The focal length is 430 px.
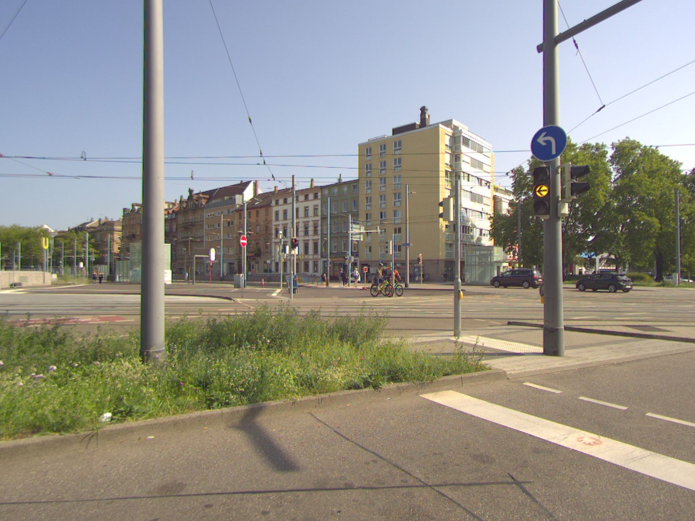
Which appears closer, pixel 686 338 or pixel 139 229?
pixel 139 229

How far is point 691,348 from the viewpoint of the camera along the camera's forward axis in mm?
8026

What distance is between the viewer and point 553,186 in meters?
7.53

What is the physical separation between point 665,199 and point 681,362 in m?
63.6

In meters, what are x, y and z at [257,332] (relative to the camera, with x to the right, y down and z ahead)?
(-1.36, 1.04, 6.48)

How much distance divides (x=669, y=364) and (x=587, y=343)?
1.67 m

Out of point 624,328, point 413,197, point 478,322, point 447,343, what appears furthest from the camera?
point 413,197

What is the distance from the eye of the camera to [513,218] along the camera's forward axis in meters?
63.7

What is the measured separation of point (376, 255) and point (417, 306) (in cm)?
5593

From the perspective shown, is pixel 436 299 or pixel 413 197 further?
pixel 413 197

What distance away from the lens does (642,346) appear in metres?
8.03

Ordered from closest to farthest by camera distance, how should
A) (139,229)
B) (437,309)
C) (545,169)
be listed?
(139,229), (545,169), (437,309)

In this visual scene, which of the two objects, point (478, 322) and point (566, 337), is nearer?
point (566, 337)

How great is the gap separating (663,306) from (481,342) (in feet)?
41.3

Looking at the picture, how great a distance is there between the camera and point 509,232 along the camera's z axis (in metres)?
63.1

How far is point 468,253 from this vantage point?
4977 cm

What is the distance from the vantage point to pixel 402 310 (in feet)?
48.1

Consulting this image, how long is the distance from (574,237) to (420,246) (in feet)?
73.3

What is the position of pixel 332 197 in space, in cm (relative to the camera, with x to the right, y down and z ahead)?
(-272, -1108, 7916)

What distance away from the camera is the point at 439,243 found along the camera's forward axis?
6573cm

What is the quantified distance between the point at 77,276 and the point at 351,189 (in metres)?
43.7

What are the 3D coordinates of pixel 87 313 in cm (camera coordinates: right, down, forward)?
(-807, 159, 1331)

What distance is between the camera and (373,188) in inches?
2875
